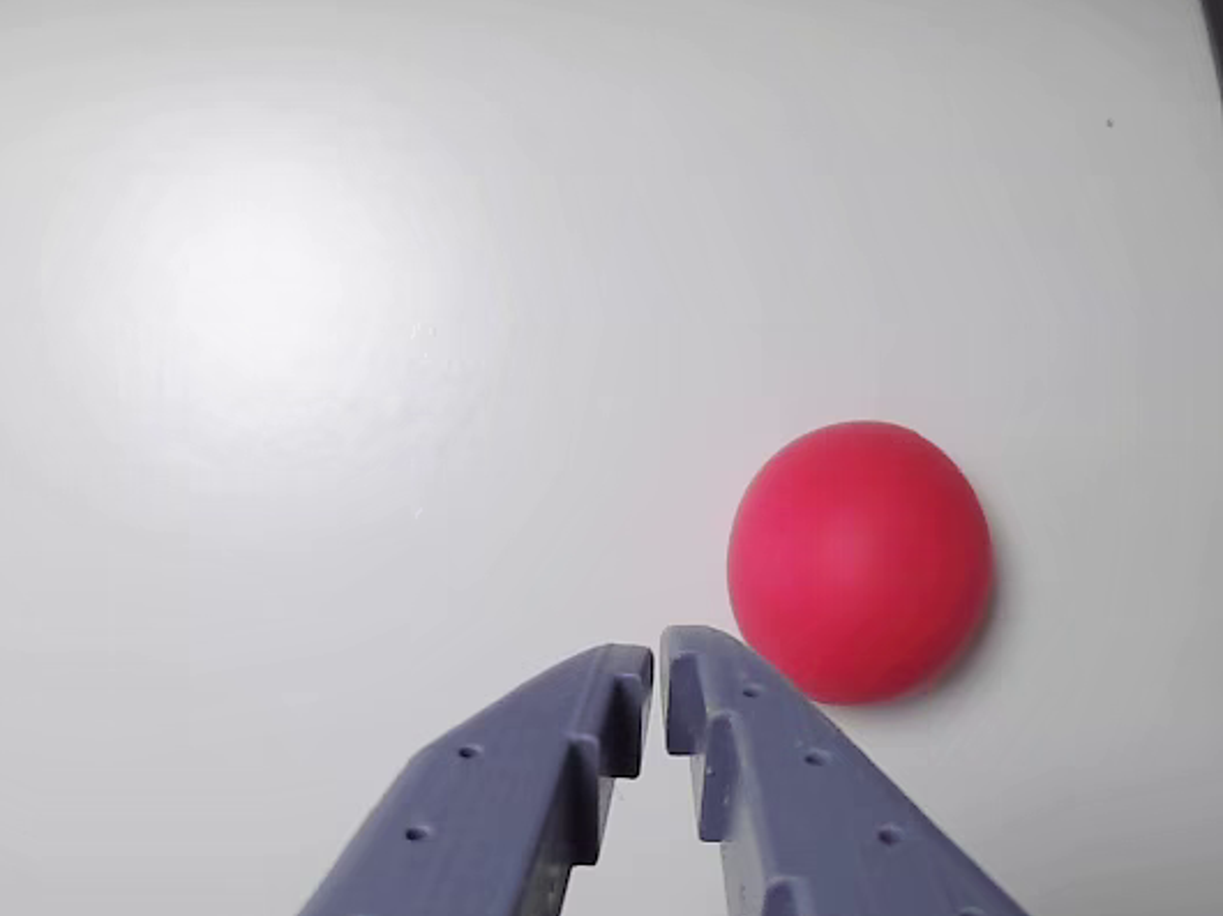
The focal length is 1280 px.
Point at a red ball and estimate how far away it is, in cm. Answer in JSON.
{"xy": [861, 543], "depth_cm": 25.0}
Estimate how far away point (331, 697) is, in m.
0.296
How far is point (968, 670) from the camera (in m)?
0.300
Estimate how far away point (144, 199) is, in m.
0.307
